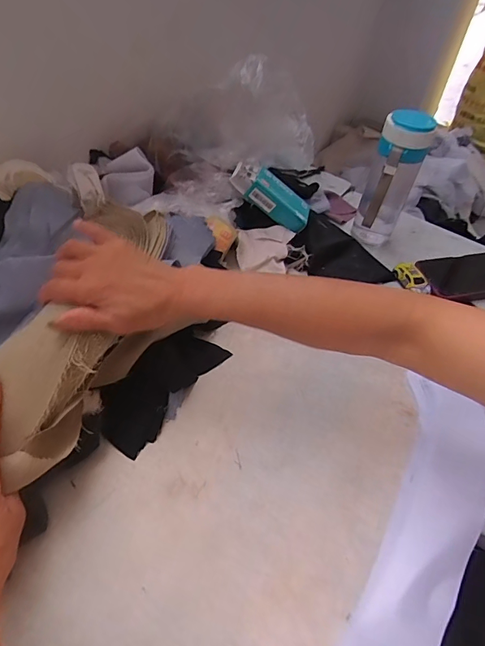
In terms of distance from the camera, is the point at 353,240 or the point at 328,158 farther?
the point at 328,158

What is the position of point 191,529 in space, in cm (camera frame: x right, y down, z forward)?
(-4.5, 18.1, 36.3)

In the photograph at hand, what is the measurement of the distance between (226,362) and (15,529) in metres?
0.254

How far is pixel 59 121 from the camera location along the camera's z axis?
0.659m

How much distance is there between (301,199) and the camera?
2.131 ft

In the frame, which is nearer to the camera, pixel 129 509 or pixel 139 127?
pixel 129 509

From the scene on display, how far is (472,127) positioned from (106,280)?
1671mm

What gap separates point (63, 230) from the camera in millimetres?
424

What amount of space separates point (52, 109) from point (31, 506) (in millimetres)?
577

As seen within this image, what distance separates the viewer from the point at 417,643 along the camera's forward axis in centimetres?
30.4

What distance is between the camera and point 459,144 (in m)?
1.462

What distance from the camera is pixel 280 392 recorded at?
467 mm

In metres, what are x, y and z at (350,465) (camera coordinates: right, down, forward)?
(0.108, 0.142, 0.413)

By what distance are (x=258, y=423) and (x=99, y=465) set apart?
0.533ft

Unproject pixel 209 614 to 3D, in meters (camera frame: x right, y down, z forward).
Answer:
(-0.026, 0.230, 0.326)

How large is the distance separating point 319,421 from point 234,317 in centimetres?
15.7

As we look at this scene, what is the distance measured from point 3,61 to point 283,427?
61.3cm

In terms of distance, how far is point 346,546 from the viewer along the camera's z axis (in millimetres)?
362

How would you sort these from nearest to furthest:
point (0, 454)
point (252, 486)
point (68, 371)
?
point (0, 454), point (68, 371), point (252, 486)

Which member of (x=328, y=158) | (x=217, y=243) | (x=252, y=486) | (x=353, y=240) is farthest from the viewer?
(x=328, y=158)

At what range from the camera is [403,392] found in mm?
471

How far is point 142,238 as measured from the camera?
0.461m

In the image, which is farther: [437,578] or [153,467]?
[153,467]
